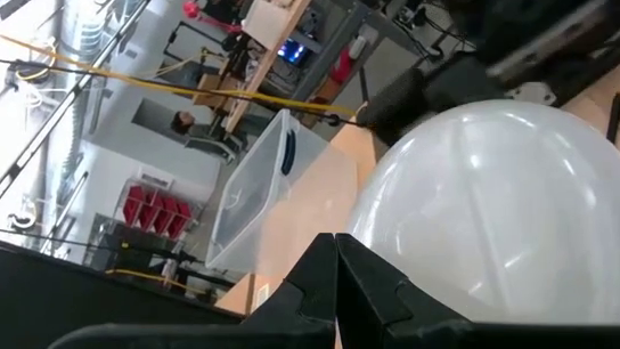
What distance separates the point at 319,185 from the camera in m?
0.943

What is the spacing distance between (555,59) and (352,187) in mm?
841

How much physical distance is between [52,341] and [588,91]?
1.230 metres

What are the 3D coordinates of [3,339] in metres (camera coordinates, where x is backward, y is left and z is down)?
(-0.826, 0.710, 0.382)

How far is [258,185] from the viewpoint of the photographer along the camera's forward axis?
1.115 meters

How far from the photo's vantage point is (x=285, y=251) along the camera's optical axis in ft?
3.320

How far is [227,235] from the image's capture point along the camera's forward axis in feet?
3.452

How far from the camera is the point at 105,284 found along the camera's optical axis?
99.6 centimetres

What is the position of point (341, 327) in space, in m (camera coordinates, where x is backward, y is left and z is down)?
(-0.091, -0.008, 0.039)

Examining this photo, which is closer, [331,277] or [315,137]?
[331,277]

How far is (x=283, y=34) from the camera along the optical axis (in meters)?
2.178

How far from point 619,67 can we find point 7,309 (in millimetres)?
1311

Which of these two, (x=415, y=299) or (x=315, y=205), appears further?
(x=315, y=205)

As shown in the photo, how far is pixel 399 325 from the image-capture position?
5.8 centimetres

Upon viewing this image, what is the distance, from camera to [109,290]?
3.267 feet

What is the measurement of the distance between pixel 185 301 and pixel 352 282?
116.4 centimetres

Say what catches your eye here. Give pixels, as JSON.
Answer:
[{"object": "soft sheen", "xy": [508, 216]}]

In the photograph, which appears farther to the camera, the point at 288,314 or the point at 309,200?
the point at 309,200
